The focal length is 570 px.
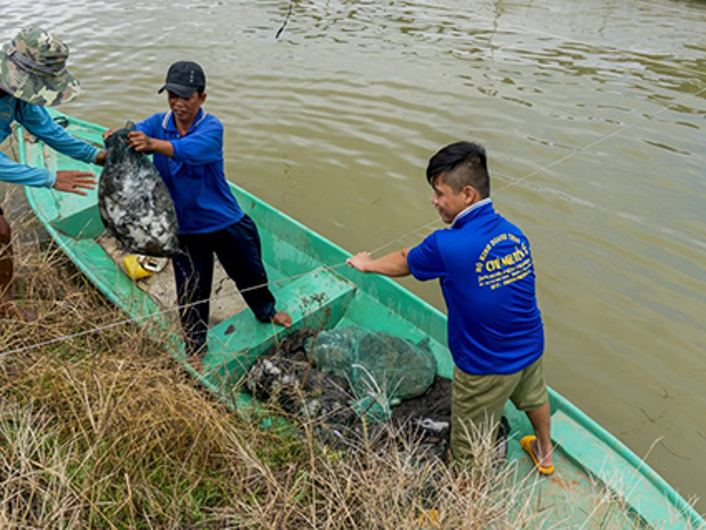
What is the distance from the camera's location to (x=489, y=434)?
105 inches

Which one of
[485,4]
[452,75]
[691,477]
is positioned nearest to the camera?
[691,477]

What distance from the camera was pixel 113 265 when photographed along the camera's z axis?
4.93m

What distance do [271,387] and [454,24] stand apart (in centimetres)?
1144

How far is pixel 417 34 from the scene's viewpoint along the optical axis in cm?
1203

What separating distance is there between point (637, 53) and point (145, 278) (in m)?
10.3

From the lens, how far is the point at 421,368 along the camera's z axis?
355cm

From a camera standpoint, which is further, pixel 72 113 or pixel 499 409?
pixel 72 113

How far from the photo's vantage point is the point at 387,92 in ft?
30.4

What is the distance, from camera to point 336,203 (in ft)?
21.4

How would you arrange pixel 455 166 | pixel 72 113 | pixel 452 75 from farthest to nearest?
pixel 452 75
pixel 72 113
pixel 455 166

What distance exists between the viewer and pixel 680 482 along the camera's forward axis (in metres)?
3.72

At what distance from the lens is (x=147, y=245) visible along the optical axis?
11.4 feet

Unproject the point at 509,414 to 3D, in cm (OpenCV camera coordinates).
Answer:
(95, 91, 353)

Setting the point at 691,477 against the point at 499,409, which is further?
the point at 691,477

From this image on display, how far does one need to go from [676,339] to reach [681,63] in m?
7.99

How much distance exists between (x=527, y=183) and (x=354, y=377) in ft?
13.9

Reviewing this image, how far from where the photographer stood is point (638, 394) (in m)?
4.28

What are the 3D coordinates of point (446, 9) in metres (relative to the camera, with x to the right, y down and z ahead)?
(2.25, -6.23, 14.02)

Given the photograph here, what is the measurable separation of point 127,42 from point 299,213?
7051 mm

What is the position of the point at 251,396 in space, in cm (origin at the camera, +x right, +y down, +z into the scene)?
(-65, 84, 363)

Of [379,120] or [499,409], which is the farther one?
[379,120]

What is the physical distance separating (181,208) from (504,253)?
198cm
